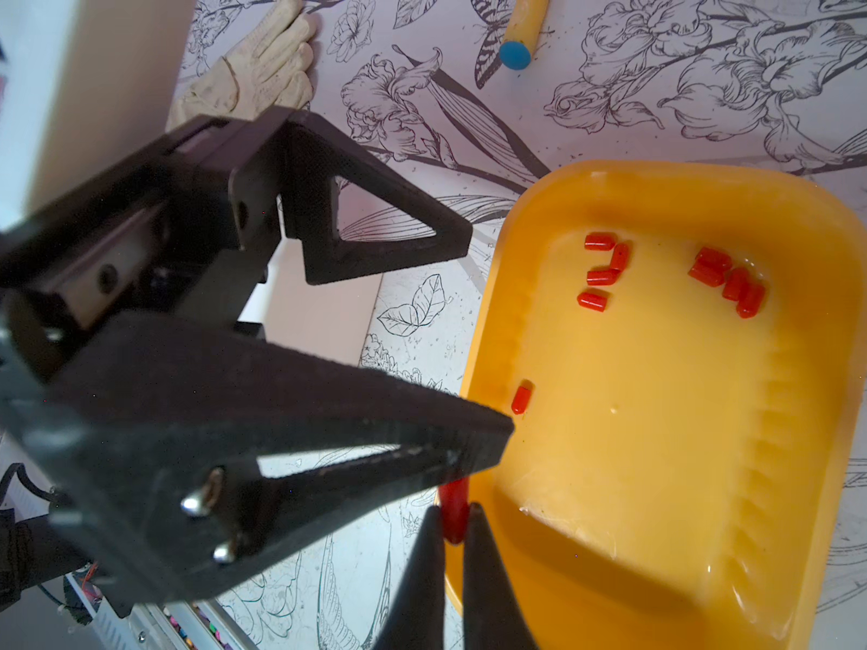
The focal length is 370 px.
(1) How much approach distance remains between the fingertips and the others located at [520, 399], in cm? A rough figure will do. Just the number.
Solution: 14
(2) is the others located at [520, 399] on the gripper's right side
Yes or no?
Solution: yes
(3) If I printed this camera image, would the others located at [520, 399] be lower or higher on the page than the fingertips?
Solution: higher
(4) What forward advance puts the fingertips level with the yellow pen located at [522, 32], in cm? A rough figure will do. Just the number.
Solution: 27
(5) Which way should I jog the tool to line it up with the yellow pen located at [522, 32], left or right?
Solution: right
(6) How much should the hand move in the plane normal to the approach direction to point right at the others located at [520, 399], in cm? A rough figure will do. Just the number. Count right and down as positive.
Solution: [5, 7]
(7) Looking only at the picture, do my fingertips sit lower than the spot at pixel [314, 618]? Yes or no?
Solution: no
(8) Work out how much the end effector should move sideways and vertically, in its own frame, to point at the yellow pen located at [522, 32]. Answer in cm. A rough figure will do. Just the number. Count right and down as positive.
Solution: [5, -14]
